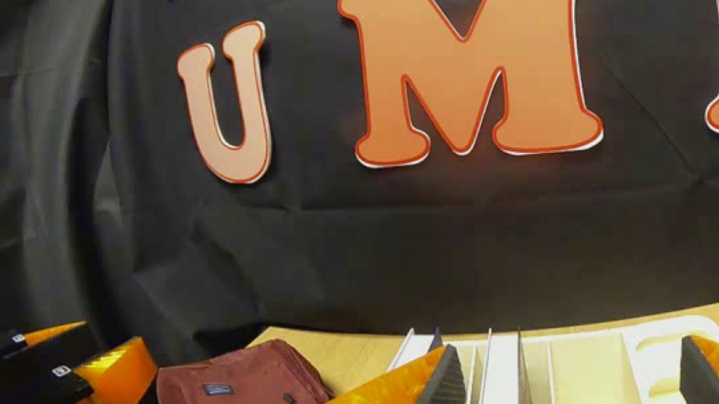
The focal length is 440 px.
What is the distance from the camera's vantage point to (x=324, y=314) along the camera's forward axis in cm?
84.0

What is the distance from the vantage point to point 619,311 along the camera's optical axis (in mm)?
598

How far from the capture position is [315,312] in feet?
2.785

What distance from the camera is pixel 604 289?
587 mm

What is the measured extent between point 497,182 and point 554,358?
28.4cm

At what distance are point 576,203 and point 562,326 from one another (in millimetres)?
273

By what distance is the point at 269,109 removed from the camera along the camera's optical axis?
68.0 cm

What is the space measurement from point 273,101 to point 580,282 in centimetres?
59.1

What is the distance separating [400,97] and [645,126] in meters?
0.341

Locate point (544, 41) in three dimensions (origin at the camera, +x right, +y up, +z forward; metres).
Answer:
(0.221, 0.232, 0.465)

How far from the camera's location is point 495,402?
0.272 metres

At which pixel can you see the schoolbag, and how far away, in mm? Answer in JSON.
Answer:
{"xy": [237, 391], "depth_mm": 557}

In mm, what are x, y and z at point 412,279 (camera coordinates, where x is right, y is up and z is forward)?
(84, -148, 709)

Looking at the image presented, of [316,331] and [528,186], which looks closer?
[528,186]

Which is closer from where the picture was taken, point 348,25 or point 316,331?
point 348,25

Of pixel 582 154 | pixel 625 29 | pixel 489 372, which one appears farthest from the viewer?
pixel 582 154

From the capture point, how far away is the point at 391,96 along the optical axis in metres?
0.578

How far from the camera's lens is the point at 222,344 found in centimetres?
95.4
